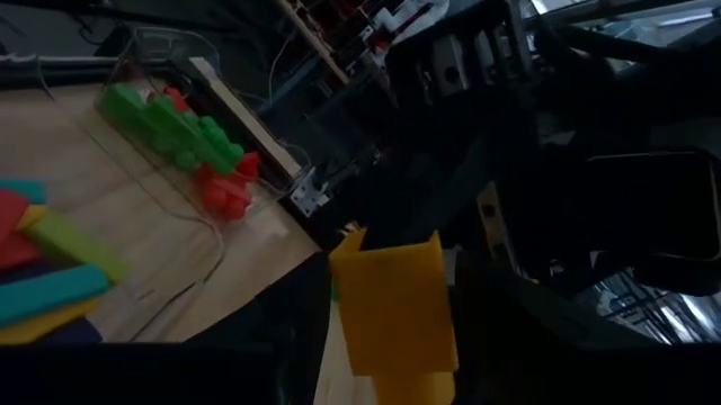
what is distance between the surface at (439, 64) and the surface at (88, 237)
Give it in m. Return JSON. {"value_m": 0.319}
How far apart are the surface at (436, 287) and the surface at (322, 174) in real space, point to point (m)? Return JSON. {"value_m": 0.706}
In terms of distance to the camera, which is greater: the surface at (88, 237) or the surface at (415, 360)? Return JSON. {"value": "surface at (88, 237)"}
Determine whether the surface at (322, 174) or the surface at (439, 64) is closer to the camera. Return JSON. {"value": "surface at (439, 64)"}
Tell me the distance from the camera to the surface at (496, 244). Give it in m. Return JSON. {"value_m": 0.163}
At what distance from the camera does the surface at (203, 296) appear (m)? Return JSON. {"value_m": 0.400}
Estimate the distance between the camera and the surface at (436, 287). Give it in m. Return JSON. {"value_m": 0.098}
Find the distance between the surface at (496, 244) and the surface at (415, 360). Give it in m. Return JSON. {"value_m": 0.079}
